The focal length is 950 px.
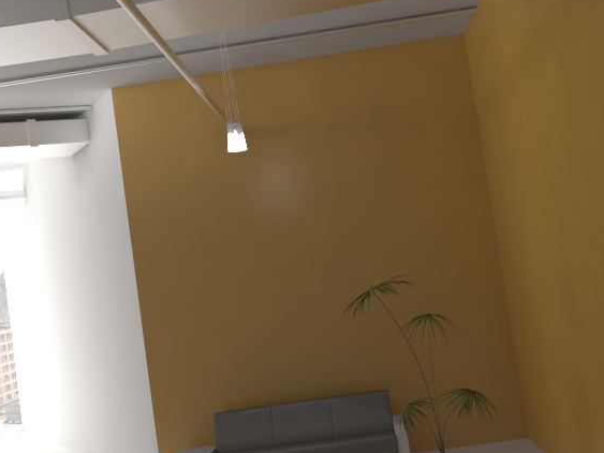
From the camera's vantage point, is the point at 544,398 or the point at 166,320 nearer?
the point at 544,398

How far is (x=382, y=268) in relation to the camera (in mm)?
10538

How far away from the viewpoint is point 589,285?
663 cm

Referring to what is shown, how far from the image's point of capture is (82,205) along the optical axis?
40.9 feet

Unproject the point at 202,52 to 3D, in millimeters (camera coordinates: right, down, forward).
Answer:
(-1014, -1772, 9630)

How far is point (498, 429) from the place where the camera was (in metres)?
10.4

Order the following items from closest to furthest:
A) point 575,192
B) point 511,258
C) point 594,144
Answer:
point 594,144 → point 575,192 → point 511,258

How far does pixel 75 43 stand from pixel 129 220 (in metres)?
3.91

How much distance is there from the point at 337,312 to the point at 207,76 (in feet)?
9.96

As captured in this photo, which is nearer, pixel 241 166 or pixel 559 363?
pixel 559 363

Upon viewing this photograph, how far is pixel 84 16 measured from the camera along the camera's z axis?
21.1 ft

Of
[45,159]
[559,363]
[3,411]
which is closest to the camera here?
[559,363]

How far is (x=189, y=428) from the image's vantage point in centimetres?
1058

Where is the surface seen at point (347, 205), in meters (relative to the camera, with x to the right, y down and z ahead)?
(0.50, -0.23, 10.59)

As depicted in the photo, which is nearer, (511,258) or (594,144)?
(594,144)

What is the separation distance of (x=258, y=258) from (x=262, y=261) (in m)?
0.06

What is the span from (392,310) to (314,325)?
87 cm

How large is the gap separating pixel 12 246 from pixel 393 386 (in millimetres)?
9173

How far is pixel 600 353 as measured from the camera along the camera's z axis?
663cm

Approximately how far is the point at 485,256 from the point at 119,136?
4312 mm

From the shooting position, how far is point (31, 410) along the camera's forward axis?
16968 millimetres

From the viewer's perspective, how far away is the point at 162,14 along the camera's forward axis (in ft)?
21.9

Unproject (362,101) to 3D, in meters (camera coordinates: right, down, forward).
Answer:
(0.67, -1.40, 10.64)
